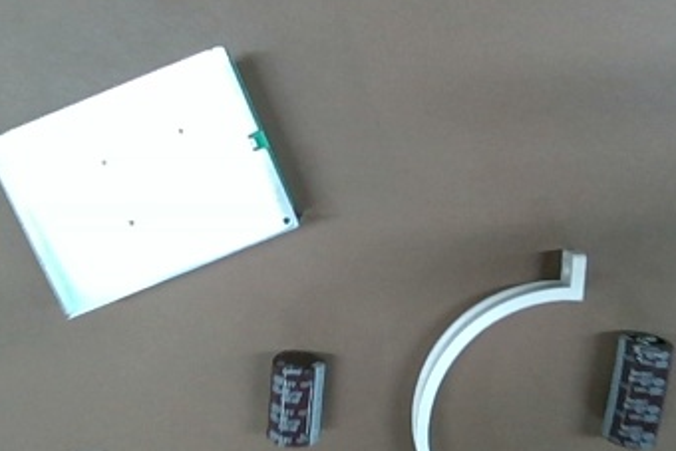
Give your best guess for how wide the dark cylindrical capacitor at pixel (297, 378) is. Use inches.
1.1

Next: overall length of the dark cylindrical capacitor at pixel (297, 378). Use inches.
2.0

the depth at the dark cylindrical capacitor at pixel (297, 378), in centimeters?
41.9

